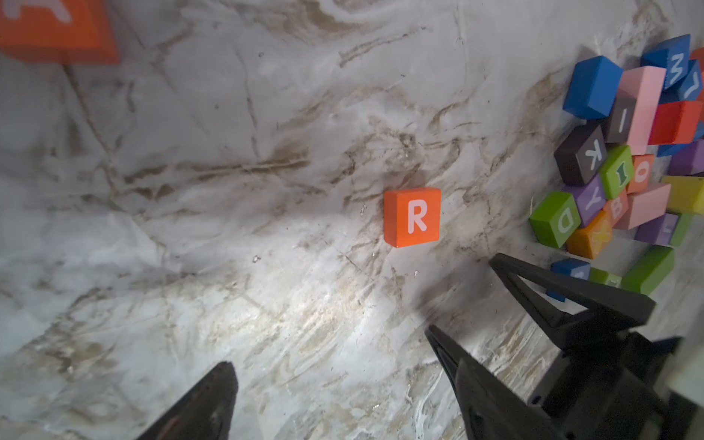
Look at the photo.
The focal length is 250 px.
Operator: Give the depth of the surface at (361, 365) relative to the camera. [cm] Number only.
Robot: 16.8
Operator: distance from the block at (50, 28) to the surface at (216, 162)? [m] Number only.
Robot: 0.058
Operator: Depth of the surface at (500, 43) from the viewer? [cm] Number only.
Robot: 15.9
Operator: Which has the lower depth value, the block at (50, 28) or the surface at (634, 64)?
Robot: block at (50, 28)
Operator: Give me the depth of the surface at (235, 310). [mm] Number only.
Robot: 130
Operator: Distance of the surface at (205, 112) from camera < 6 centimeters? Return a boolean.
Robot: false
